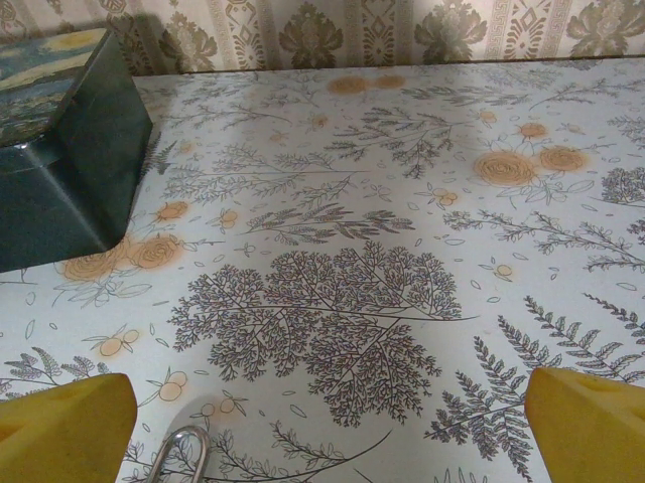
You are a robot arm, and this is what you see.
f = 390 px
**The spot at pixel (457, 95) from the tin near (63, 151), distance? Roughly is fine. Spell it out.**
thirty-one centimetres

**farther from camera: the spot at pixel (563, 156) or the spot at pixel (188, 374)?**
the spot at pixel (563, 156)

**Please report how much more distance separates the camera from the spot at pixel (599, 339) than from the spot at pixel (550, 452). Roughly is fine. Spell it out.**
ten centimetres

**Estimate depth: the spot at pixel (457, 95). Roughly is fine. Spell it out.**
thirty-five centimetres

**Which one is closer up, the spot at pixel (94, 455) or the tin near (63, 151)?**
the spot at pixel (94, 455)

